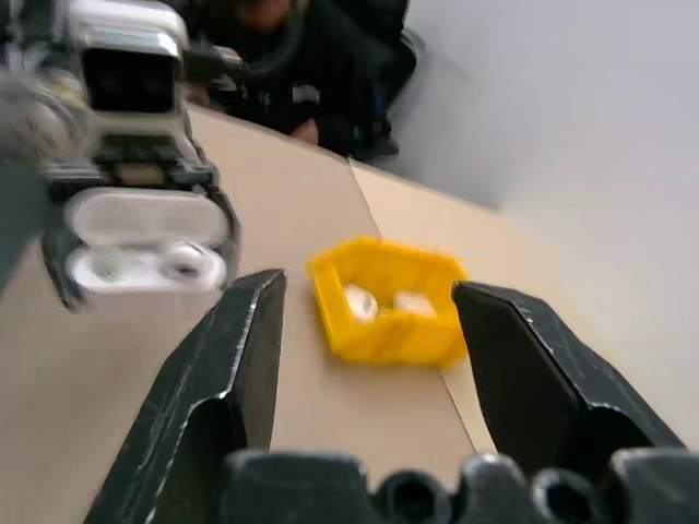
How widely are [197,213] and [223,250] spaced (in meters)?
0.019

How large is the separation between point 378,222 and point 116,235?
0.556 metres

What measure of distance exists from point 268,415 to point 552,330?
0.049 m

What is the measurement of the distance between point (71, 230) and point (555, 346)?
0.578 feet

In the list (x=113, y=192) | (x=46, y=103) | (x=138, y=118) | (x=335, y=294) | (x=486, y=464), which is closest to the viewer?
(x=486, y=464)

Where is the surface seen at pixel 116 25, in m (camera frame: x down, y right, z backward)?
(-0.097, -0.094, -0.176)

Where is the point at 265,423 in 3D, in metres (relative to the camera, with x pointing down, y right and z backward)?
(0.027, -0.013, -0.072)

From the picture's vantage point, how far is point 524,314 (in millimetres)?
73

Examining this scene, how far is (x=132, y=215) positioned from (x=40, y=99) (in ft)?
0.564

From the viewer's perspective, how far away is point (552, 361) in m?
0.064

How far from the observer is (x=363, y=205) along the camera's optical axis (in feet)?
2.376

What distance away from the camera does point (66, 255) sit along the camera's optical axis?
169mm

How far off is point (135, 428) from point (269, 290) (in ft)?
0.105

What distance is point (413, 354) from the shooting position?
0.403 metres

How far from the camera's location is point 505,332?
77 millimetres

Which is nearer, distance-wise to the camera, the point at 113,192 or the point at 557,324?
the point at 557,324

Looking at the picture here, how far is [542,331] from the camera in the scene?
69 millimetres

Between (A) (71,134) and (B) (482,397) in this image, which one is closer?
(B) (482,397)

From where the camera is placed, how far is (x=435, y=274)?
1.647 feet

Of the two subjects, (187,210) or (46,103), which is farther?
(46,103)

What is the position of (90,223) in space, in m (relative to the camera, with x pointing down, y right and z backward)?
(-0.014, -0.094, -0.158)

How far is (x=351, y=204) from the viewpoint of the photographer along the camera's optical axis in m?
0.707

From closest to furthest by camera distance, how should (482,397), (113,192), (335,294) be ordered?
(482,397), (113,192), (335,294)
